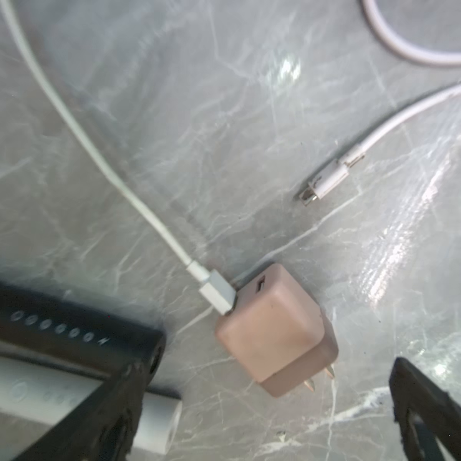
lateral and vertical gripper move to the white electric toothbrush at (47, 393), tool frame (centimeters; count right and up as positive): (-12.6, -5.7)
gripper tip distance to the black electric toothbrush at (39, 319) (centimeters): 12.8
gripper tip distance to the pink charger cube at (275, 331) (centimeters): 2.0
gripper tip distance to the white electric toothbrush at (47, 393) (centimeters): 14.1
